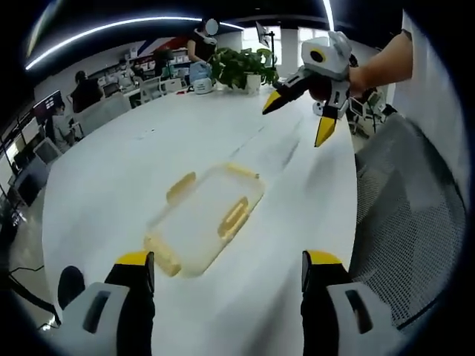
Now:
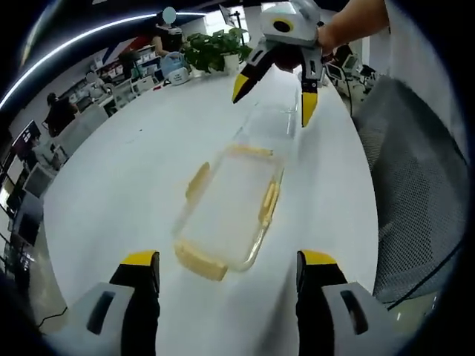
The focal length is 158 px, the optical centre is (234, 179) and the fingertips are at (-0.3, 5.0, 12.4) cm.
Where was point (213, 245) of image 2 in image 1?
[177, 245]
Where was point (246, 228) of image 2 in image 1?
[207, 239]
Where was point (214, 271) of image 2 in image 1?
[168, 266]
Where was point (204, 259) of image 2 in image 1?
[163, 253]
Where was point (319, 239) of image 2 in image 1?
[278, 258]
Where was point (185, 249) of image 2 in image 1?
[152, 241]
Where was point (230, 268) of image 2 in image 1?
[183, 269]
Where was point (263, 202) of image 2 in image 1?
[226, 218]
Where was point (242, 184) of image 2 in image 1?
[219, 199]
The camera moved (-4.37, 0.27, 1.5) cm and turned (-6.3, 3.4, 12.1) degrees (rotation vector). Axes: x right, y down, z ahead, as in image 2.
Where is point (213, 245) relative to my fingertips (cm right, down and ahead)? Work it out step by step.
In image 1: (177, 245)
Lens distortion: too large to triangulate
Estimated depth ≈ 17.3 cm
Right of the camera ≈ -2.5 cm
Down from the camera ≈ 7.8 cm
Offset = (right, down, depth) - fingertips = (-2.5, 7.8, 17.3) - (-0.3, 5.0, 12.4) = (-2.2, 2.8, 4.9) cm
Between the fingers? no
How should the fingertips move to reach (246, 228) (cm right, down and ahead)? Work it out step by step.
In image 1: (207, 239)
Lens distortion: small
With the camera's turn undone = (207, 239) rotated by (6.3, -3.4, -12.1) degrees = (210, 226)
Disparity in x = 210 - 246 = -36 px
Pixels from centre = 210 - 234 = -24 px
Depth = (focal length * move right - pixels from centre * move ahead) / disparity = (158 * (-4.37) - (-24) * 1.5) / (-36) = (-690.46 - (-36)) / (-36) = -654.46 / (-36) = 18.2 cm
Right of the camera ≈ 1.3 cm
Down from the camera ≈ 5.9 cm
Offset = (right, down, depth) - fingertips = (1.3, 5.9, 18.2) - (-0.3, 5.0, 12.4) = (1.6, 0.9, 5.8) cm
Between the fingers? no
